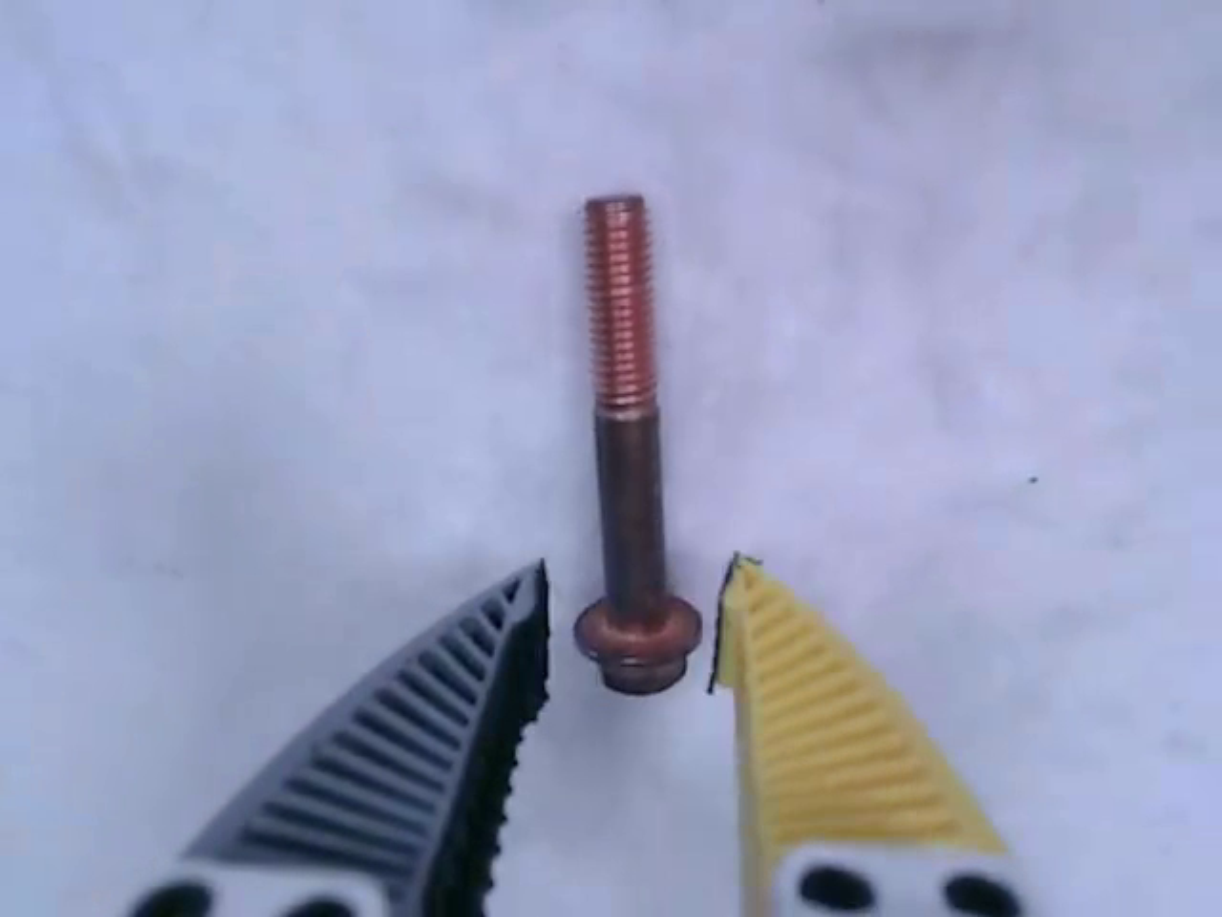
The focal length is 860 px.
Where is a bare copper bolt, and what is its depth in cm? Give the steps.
Pixel: (629, 440)
Edge pixels: (637, 195), (637, 694)
Span in the image = 694 − 195 = 499 px
True span ≈ 7.8 cm
Depth = focal length × true span ÷ span in the image = 860 × 7.8 ÷ 499 = 13.4 cm
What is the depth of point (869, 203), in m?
0.121
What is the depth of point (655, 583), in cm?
13.7
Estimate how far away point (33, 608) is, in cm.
15.6
